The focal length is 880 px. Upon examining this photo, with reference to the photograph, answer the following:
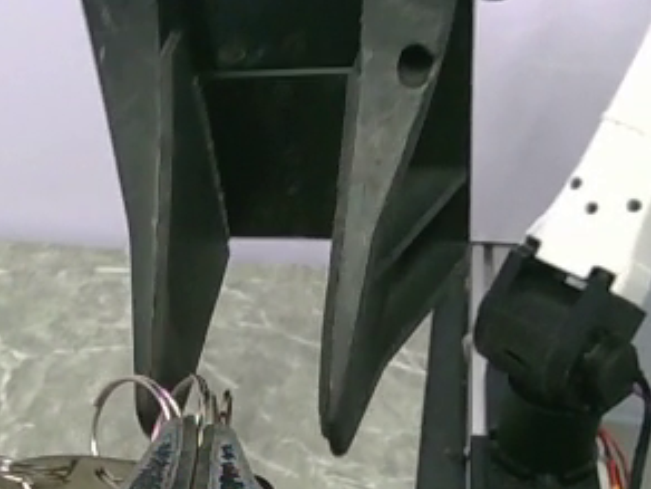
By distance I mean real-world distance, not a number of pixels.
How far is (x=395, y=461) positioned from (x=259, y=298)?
228 millimetres

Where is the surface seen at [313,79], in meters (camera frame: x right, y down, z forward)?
(-0.003, -0.039, 0.213)

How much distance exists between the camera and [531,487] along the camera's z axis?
0.549 m

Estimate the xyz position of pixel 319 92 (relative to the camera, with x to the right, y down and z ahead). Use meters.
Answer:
(-0.002, -0.036, 0.215)

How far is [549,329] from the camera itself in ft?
1.617

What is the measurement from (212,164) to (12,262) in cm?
65.3

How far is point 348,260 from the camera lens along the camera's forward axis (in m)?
0.178

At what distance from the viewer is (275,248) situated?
84.1 centimetres

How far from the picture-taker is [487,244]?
846 mm

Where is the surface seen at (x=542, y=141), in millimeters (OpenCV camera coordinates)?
(187, -87, 794)

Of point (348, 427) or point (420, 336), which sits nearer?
point (348, 427)

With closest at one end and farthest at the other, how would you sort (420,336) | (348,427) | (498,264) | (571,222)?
(348,427) < (571,222) < (420,336) < (498,264)

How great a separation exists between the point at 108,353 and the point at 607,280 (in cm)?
38.8

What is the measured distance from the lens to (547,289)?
505 mm

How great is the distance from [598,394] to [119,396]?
0.340m

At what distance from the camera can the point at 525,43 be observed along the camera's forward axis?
2.479ft

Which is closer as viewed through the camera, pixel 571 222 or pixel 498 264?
pixel 571 222

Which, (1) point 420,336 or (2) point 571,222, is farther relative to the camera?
(1) point 420,336

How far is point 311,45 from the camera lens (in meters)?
0.208

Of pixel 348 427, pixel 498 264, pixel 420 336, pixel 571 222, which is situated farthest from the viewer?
pixel 498 264

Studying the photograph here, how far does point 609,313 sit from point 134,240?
14.21 inches

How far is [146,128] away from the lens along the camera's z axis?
0.188 m

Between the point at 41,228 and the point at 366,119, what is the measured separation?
0.775 meters
